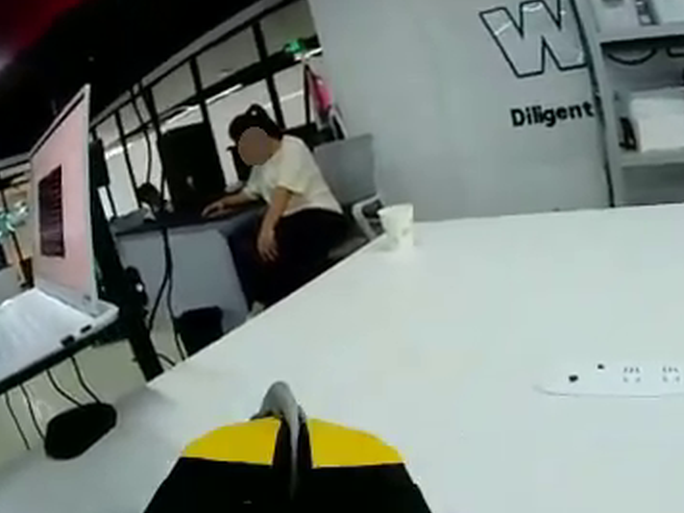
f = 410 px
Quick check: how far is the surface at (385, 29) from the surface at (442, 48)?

0.388 m.

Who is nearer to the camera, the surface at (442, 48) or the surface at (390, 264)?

The surface at (390, 264).

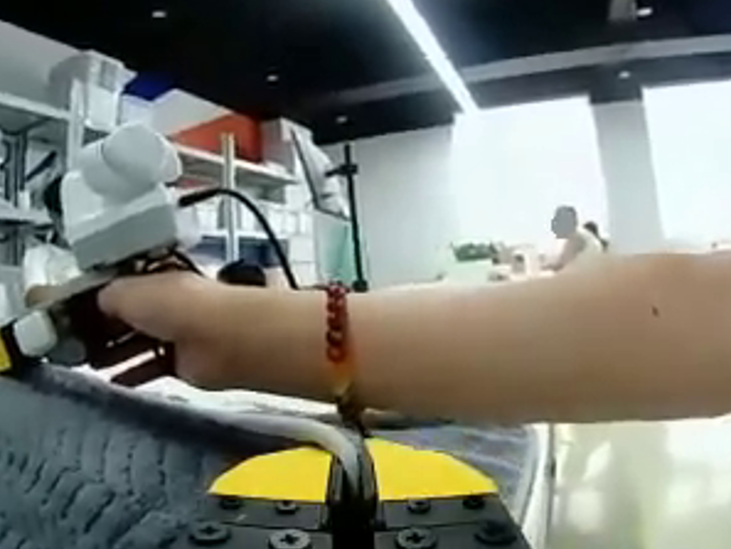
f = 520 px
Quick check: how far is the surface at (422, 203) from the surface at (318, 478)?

5.558 m.

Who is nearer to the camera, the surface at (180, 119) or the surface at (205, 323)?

The surface at (205, 323).

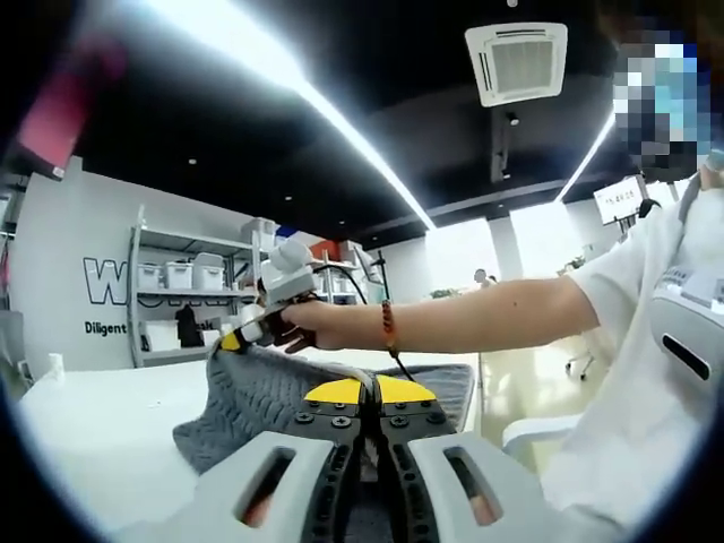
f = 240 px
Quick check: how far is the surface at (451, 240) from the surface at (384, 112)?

3.875 m.

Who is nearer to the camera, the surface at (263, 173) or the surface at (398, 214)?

The surface at (263, 173).

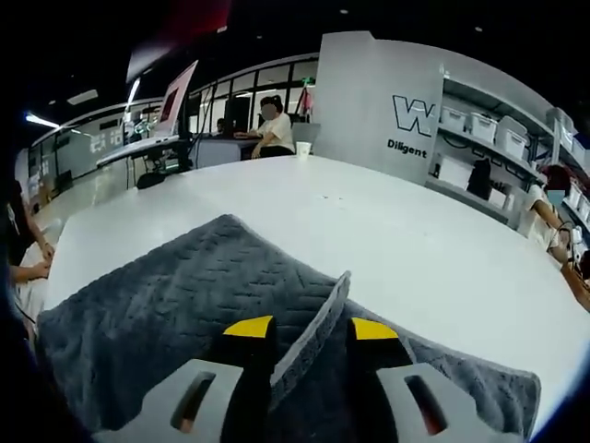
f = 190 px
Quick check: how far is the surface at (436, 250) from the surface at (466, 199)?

2.216 m.

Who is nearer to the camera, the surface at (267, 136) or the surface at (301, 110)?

The surface at (267, 136).

